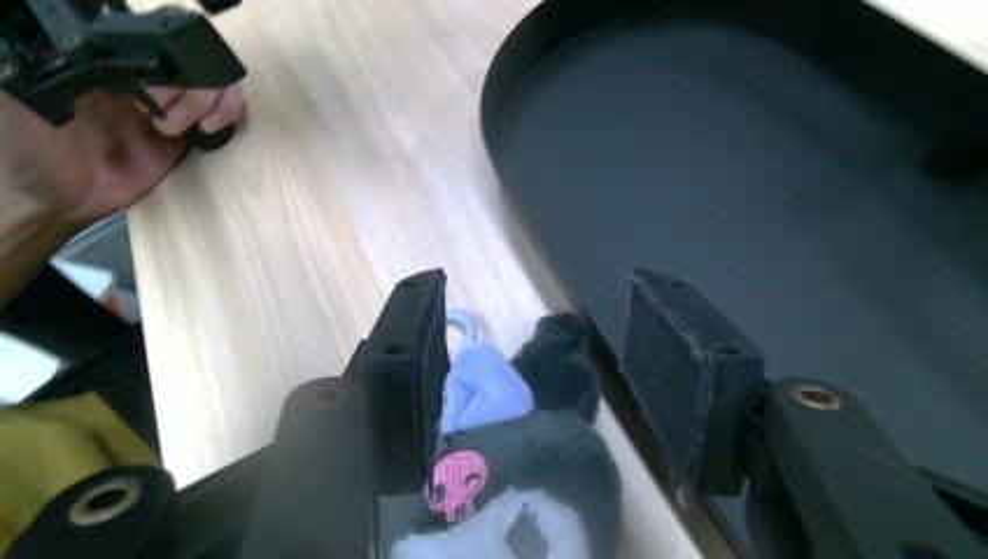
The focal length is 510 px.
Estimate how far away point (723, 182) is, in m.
0.202
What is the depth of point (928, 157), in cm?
18.5
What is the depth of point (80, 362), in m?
0.417
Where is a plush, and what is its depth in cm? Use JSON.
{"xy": [520, 501], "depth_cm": 13.0}
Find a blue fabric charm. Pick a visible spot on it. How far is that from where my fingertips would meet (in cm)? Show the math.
Where the fingertips would meet: at (533, 308), depth ≈ 11.2 cm
Blue fabric charm: at (488, 392), depth ≈ 14.4 cm
Ahead = object depth - fingertip depth = 14.4 - 11.2 = 3.2 cm
Right of the fingertips ≈ -1.0 cm
Down from the fingertips ≈ 2.6 cm
Straight-line distance = √(ahead² + right² + down²) = √(3.2² + (-1.0)² + 2.6²) = 4.2 cm
